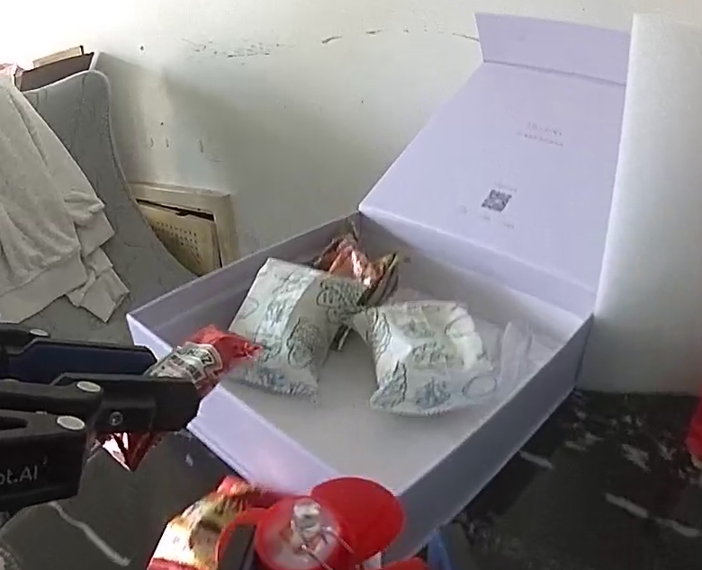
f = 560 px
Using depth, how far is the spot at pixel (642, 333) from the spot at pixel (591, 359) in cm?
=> Around 3.8 cm.
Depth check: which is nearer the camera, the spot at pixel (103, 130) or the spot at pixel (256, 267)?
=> The spot at pixel (256, 267).
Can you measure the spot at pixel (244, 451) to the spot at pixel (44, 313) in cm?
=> Around 68.4 cm.
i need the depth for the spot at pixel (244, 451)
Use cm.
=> Around 28.0 cm.
